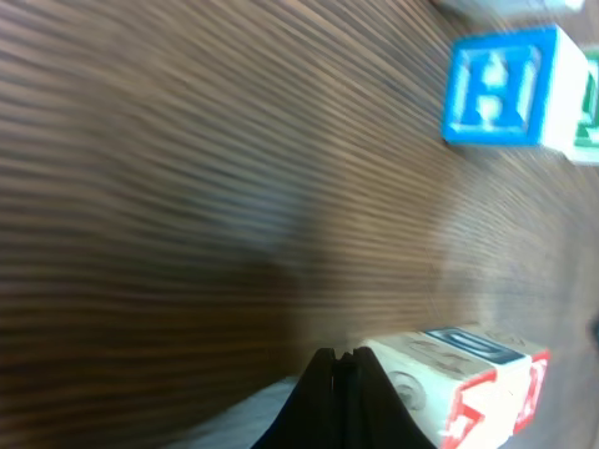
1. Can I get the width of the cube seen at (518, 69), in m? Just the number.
0.04
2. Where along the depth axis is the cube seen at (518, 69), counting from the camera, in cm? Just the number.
11
